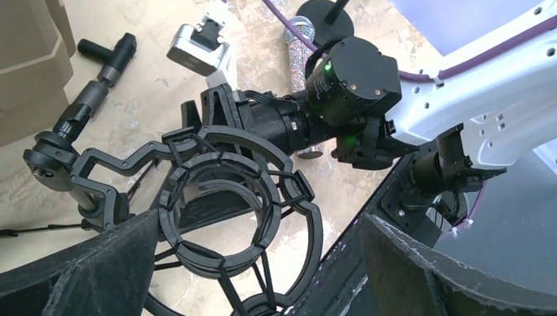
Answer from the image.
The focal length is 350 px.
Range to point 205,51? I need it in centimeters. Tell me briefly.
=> 28.6 cm, roughly.
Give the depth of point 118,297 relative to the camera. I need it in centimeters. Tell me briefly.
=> About 10.6 cm.
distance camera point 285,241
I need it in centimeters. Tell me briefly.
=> Approximately 47.7 cm.
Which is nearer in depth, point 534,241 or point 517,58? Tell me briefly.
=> That would be point 517,58.
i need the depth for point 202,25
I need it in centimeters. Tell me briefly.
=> Somewhere near 27.9 cm.
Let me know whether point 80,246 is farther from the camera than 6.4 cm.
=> yes
